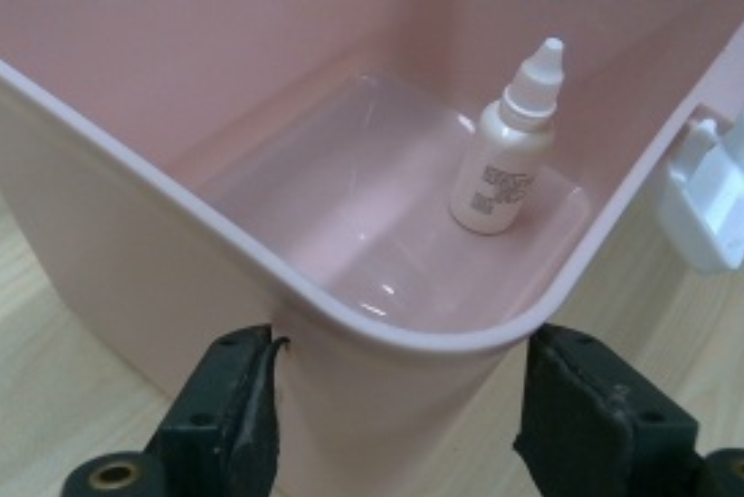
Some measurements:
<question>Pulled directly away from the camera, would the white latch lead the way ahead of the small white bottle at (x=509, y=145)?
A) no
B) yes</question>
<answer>A</answer>
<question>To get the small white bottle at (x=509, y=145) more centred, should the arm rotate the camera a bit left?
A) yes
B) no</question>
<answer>B</answer>
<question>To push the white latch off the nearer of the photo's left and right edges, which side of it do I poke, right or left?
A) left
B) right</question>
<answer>A</answer>
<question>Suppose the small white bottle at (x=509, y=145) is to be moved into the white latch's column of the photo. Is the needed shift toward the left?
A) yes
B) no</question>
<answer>B</answer>
